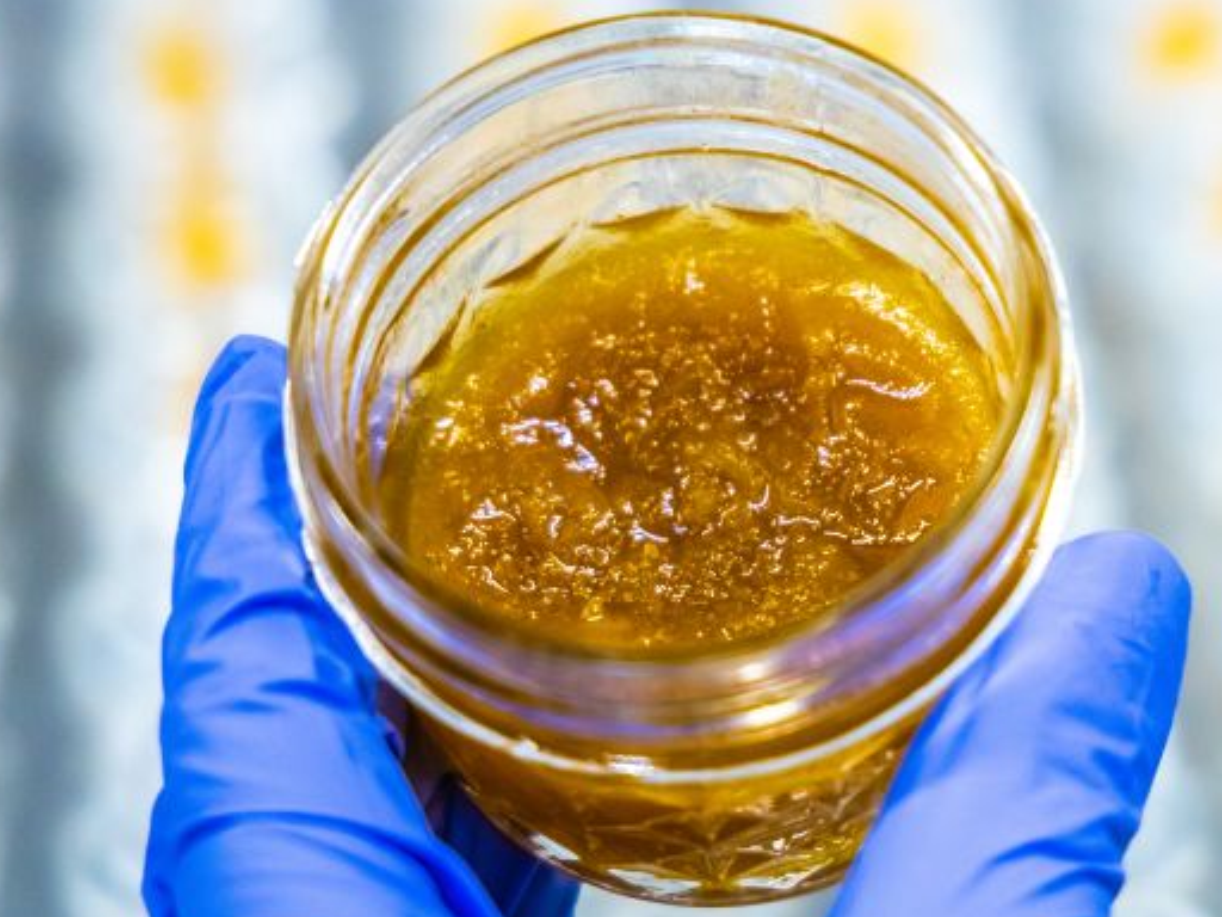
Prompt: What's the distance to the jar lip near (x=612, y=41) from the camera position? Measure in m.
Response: 0.349

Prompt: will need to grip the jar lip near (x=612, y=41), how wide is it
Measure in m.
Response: 0.068

